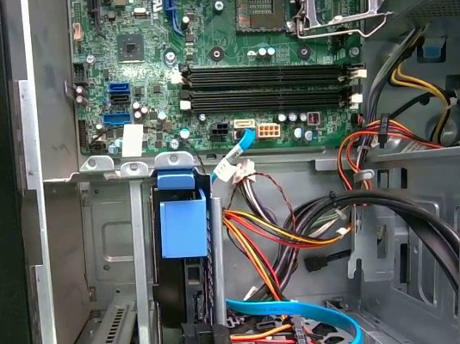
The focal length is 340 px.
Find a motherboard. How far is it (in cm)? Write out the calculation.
Position in the image: (196, 70)
Edge pixels: (73, 76), (363, 76)
Span in the image = 363 − 73 = 290 px
Real span ≈ 23.5 cm
Depth = focal length × real span / span in the image = 340 × 23.5 / 290 = 27.6 cm
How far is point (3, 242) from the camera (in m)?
0.14
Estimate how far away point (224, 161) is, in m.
0.24
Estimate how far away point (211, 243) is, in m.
0.17
